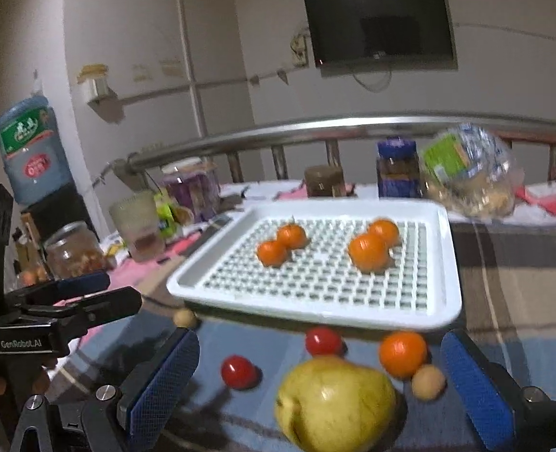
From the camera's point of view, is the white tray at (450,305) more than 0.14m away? Yes
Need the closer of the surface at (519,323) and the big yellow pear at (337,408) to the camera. The big yellow pear at (337,408)
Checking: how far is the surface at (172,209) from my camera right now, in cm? 57.8cm
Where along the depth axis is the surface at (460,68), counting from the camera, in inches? 47.2in
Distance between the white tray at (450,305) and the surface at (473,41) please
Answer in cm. 163.2cm
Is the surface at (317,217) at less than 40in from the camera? Yes
